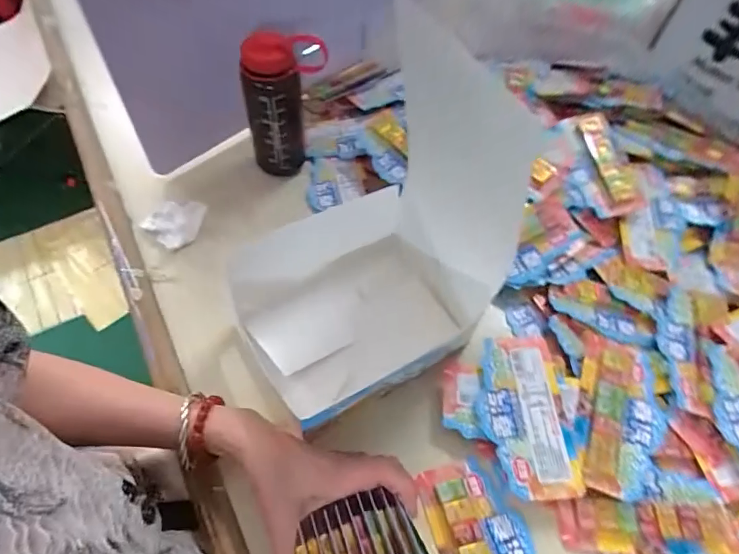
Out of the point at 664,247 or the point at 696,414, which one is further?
the point at 664,247

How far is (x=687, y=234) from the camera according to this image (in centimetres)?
53.4

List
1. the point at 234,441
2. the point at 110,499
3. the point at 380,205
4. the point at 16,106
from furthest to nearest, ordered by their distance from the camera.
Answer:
the point at 16,106, the point at 380,205, the point at 234,441, the point at 110,499

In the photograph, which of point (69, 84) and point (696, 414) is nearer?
point (696, 414)

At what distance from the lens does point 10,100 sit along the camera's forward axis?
1.212 metres

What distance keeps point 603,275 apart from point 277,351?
1.245 feet

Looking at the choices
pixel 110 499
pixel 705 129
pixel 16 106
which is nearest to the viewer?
pixel 110 499

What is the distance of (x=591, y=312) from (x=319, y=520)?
348mm

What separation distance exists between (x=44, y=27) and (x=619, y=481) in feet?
3.161

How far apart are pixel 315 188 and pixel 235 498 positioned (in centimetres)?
36.7

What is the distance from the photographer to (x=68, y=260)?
1.303m

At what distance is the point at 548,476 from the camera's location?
0.390 metres

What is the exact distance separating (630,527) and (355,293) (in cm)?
34.1

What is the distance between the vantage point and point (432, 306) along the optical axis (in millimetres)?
517

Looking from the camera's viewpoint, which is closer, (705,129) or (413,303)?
(413,303)

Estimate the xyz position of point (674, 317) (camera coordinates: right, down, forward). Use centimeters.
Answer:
(32.6, 4.3, 48.3)

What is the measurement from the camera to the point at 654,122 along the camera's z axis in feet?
1.960

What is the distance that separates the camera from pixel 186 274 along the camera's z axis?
50.9cm

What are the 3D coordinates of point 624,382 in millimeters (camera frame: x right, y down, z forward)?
(245, 101, 432)

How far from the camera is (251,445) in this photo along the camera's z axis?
0.356m

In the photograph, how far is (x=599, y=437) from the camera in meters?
0.408

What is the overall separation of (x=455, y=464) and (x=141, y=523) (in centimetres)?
26.2

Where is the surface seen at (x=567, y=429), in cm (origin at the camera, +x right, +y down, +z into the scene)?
(18.0, 13.9, 41.1)
